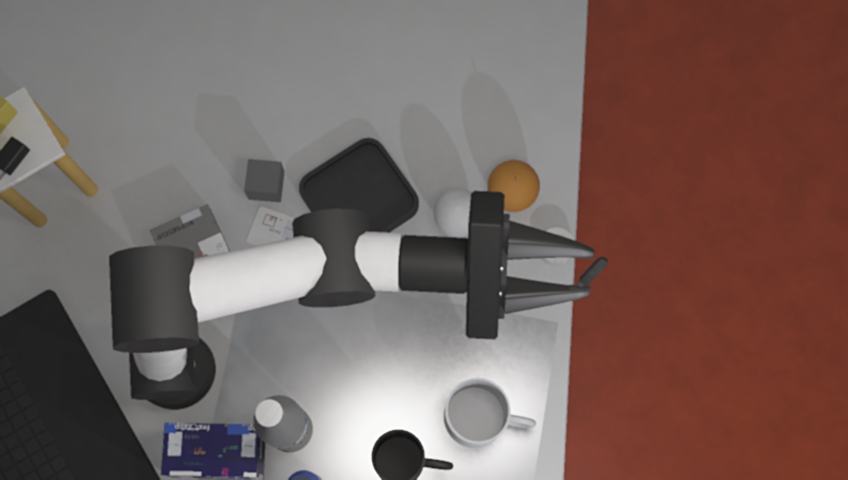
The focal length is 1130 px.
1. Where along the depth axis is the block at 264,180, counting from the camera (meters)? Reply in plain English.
Close to 1.52 meters.
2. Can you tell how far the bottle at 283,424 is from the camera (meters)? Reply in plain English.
That's 1.30 meters.
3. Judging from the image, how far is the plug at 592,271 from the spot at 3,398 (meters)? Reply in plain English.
Around 0.81 meters.
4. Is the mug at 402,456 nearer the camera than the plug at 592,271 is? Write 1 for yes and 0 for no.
0
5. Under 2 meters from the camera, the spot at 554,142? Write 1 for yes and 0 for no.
1
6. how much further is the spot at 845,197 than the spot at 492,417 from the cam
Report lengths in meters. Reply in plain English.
Looks like 0.74 meters.
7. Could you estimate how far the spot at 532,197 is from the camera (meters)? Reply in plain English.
The spot at 532,197 sits about 1.52 meters away.
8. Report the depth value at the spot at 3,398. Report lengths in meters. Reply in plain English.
The depth is 1.48 meters.
